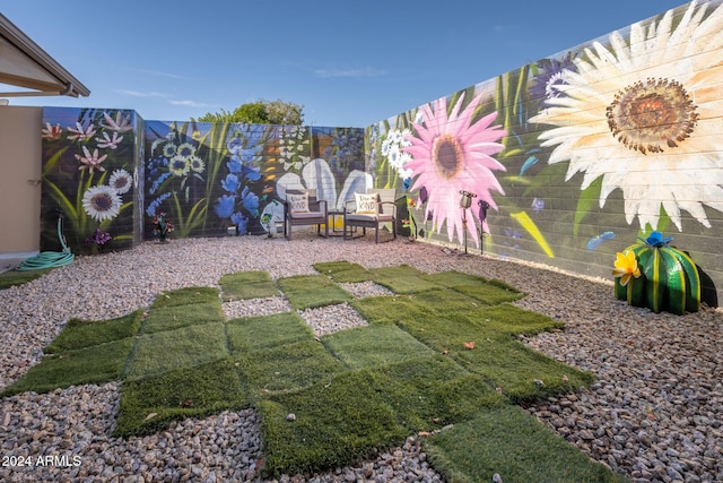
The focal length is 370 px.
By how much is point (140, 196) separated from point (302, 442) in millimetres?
6386

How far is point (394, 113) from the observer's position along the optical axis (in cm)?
707

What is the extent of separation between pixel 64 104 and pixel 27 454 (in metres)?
5.76

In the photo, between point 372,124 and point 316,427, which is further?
point 372,124

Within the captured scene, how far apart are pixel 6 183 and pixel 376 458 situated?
6582 millimetres

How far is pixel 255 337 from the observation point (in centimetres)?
236

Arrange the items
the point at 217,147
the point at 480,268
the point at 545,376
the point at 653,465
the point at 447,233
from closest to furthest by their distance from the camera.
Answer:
the point at 653,465, the point at 545,376, the point at 480,268, the point at 447,233, the point at 217,147

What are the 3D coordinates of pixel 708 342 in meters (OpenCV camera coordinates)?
(2.07, 0.60, 2.21)

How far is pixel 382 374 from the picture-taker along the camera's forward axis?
184cm

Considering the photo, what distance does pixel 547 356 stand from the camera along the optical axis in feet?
6.68

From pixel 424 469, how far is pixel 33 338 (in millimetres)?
2600

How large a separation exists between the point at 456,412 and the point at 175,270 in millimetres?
3798

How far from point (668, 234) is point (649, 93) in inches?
46.8

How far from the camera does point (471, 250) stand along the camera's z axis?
524 cm

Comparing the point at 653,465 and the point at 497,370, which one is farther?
the point at 497,370

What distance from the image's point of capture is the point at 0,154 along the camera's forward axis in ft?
17.0

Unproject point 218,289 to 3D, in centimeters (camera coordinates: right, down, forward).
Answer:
(-138, 46, 357)

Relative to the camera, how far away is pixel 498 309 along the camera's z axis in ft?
9.40

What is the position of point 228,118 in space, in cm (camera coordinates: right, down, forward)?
(-709, -657, 1981)

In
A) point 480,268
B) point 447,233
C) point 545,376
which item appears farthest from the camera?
point 447,233

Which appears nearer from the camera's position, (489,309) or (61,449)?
(61,449)

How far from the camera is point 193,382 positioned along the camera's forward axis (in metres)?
1.78

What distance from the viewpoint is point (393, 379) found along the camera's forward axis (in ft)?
5.90
